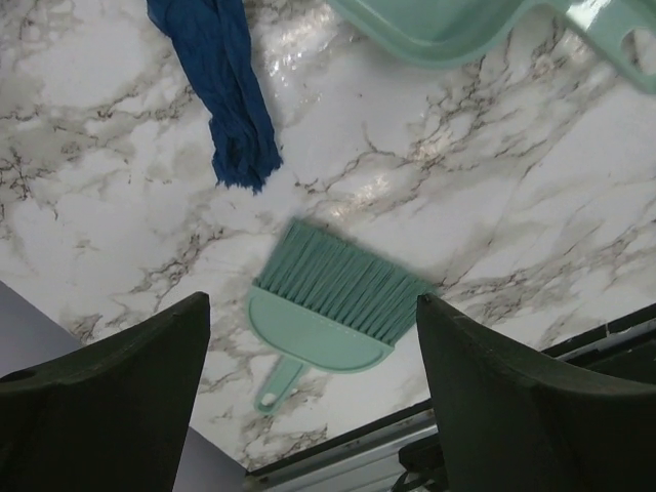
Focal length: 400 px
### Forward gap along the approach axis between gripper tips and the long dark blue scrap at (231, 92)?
Moving straight along its axis, the tool tip reaches the level of the long dark blue scrap at (231, 92) after 12.1 cm.

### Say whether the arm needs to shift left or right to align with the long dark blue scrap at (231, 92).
Measured against the claw, the long dark blue scrap at (231, 92) lies left.

